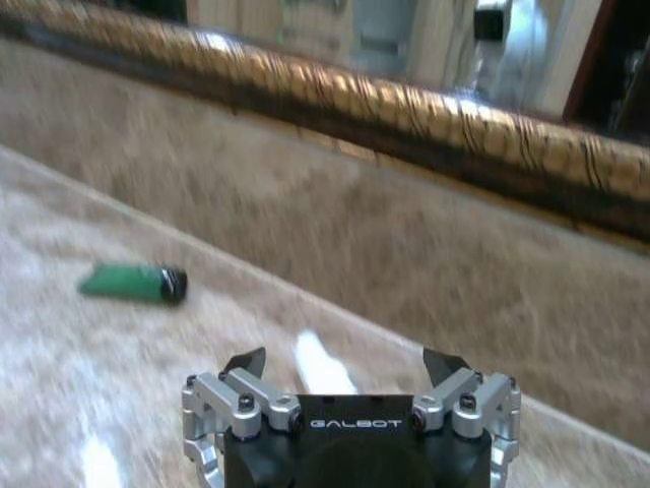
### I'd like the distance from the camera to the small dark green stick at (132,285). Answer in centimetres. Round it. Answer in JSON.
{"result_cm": 32}

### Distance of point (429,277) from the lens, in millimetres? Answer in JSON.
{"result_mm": 300}

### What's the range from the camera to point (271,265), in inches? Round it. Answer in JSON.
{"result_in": 14}

